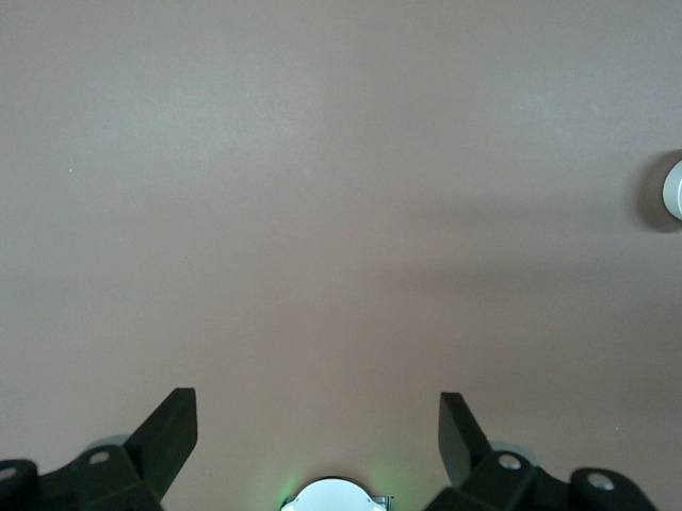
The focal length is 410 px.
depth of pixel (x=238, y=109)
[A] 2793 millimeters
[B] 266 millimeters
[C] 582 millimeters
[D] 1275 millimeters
C
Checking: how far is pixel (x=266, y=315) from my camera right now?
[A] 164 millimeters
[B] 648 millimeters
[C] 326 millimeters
B
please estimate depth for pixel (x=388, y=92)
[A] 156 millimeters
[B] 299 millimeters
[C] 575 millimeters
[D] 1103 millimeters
C
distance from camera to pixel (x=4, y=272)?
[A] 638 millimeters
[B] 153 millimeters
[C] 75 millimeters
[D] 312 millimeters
A
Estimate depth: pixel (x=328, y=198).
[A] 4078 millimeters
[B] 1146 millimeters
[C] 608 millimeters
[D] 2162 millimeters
C
